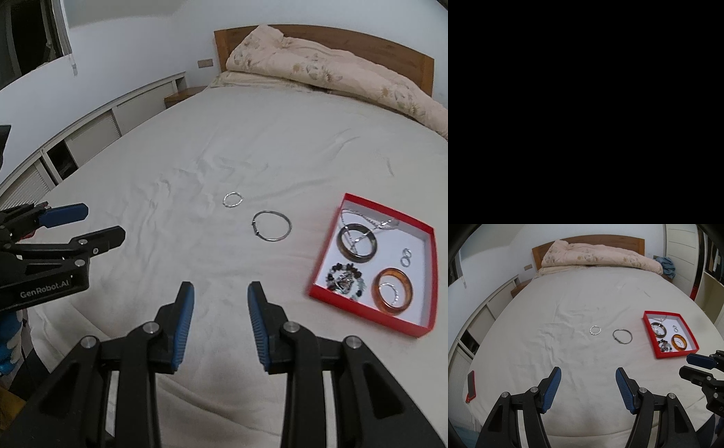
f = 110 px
Q1. I wonder if the bed @ column 586, row 301 is further away from the camera than the red box @ column 670, row 355.
A1. Yes.

Q2. I wonder if the point at column 588, row 281 is further away from the camera than the point at column 615, row 412.
A2. Yes.

Q3. I wonder if the point at column 626, row 288 is further away from the camera than the point at column 623, row 307.
A3. Yes.

Q4. I wonder if the point at column 568, row 407 is further away from the camera than the point at column 594, row 427.
A4. Yes.

Q5. Straight-line distance, the red box @ column 670, row 355 to the bed @ column 586, row 301? Measure in centimeters. Use a full sentence.
A5. The bed @ column 586, row 301 lies at a distance from the red box @ column 670, row 355 of about 44.6 cm.

Q6. Determine whether the point at column 571, row 391 is positioned at a distance of less than 14 cm from the camera.
A6. No.

Q7. how far the point at column 615, row 412 from the point at column 588, row 281
Measure in centimeters. Use a full sentence.
A7. The straight-line distance between the point at column 615, row 412 and the point at column 588, row 281 is 83.1 cm.

Q8. Give an estimate of the distance between the point at column 623, row 307 and the point at column 571, row 391. Measure in centimeters. Use a full sentence.
A8. Between the point at column 623, row 307 and the point at column 571, row 391, the distance is 41.2 cm.

